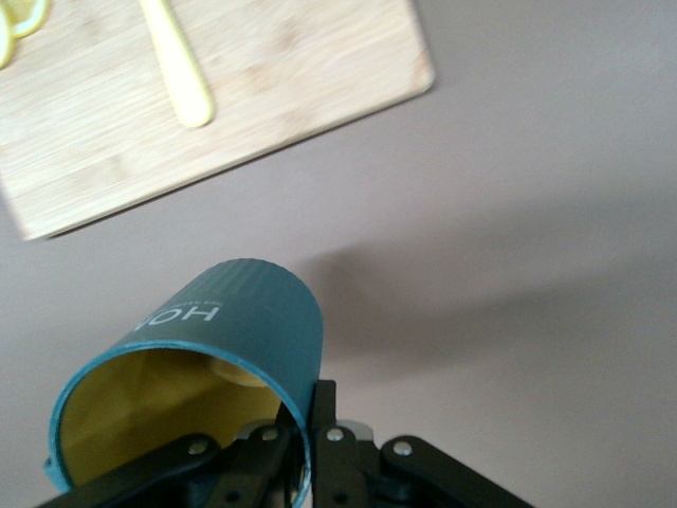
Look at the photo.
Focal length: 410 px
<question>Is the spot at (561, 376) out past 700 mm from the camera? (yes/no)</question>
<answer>no</answer>
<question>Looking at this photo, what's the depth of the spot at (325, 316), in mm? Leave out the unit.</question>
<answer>312</answer>
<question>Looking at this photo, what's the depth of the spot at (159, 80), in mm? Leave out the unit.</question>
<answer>287</answer>
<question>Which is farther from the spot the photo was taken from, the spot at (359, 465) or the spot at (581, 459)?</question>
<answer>spot at (581, 459)</answer>
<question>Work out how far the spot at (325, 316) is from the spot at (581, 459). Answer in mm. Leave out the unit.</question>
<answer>223</answer>
